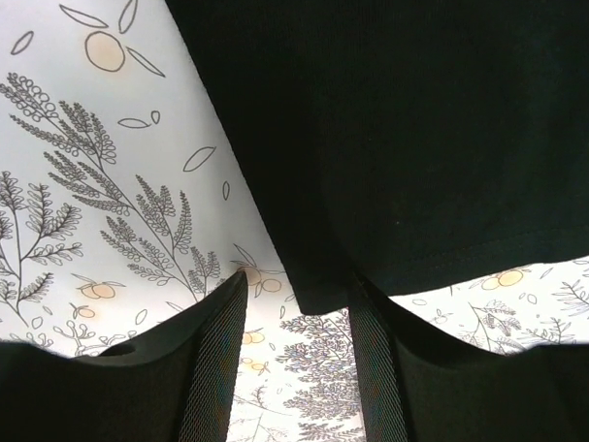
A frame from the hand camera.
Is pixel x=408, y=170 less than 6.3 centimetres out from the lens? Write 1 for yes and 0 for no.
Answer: 0
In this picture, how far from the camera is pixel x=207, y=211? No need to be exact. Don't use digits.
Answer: thirteen centimetres
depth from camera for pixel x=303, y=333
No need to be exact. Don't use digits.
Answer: eighteen centimetres
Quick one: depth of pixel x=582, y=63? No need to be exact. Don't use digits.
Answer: nine centimetres
